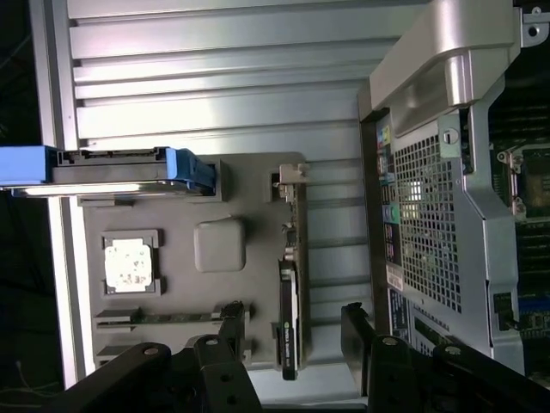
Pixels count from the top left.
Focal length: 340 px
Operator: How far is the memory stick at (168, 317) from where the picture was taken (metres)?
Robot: Approximately 0.326 metres.
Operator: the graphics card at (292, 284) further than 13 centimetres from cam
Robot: yep
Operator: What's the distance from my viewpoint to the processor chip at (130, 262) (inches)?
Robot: Roughly 12.5 inches from the viewpoint.
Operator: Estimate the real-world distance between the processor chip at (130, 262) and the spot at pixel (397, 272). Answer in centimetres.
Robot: Approximately 24.6 centimetres.
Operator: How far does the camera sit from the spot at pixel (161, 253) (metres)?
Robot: About 0.334 metres.
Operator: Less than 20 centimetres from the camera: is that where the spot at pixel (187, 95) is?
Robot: nope
